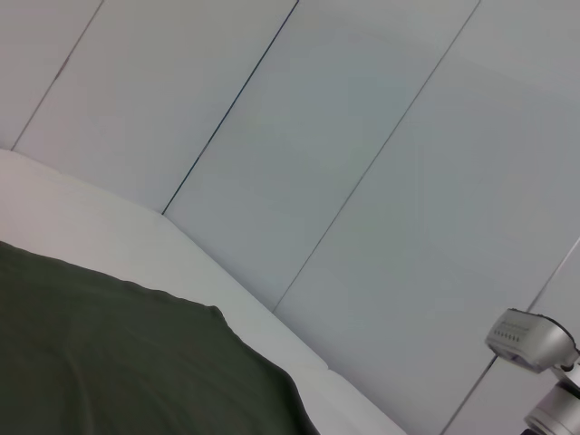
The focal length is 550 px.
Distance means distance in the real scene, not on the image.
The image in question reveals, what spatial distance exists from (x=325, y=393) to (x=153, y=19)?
0.74 m

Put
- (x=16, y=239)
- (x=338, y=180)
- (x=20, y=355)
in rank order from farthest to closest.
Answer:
(x=338, y=180), (x=16, y=239), (x=20, y=355)

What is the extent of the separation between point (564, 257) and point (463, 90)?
36.0cm

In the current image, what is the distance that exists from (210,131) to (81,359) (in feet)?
2.83

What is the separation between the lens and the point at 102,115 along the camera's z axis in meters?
1.07

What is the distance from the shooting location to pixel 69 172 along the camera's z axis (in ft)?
3.53

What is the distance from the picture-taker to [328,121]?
3.831 ft

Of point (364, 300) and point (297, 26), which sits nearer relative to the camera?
point (364, 300)

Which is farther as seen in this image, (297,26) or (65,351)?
(297,26)

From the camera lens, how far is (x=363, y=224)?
107.4 centimetres

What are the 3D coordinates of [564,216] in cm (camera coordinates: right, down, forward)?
(45.4, -0.8, 90.5)

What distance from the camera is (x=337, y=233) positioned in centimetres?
109.7

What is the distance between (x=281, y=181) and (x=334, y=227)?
169mm

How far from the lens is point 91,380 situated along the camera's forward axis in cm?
46.3

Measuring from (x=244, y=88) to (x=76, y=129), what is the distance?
0.40 meters

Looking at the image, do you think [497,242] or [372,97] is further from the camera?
[372,97]

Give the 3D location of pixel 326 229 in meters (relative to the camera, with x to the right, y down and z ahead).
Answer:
(0.086, 0.017, 1.112)

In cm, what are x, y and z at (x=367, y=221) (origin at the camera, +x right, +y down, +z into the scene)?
(16.2, 0.1, 107.2)

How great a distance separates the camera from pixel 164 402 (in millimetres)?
503

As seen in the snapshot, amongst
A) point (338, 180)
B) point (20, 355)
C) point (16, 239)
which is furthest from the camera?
point (338, 180)

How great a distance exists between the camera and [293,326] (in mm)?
1088

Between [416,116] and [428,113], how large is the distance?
0.02 metres

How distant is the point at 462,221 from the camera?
982 millimetres
